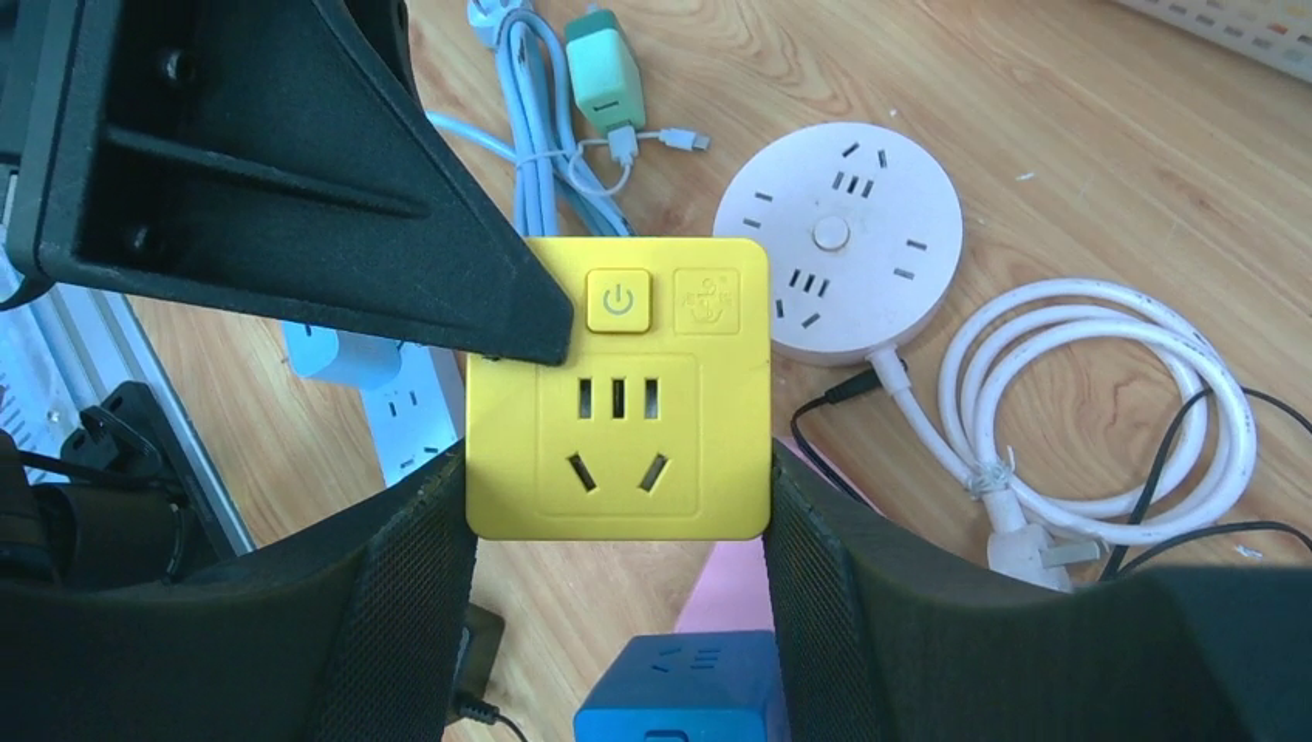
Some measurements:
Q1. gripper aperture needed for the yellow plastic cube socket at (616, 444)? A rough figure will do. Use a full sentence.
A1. To fit around the yellow plastic cube socket at (616, 444), the fingers should spread 0.06 metres.

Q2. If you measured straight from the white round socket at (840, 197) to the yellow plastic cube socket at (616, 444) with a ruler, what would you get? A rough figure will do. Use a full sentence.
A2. Measured in 3D, the distance from the white round socket at (840, 197) to the yellow plastic cube socket at (616, 444) is 0.19 metres.

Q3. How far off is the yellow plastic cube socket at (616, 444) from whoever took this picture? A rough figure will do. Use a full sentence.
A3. The distance from the camera to the yellow plastic cube socket at (616, 444) is 0.13 metres.

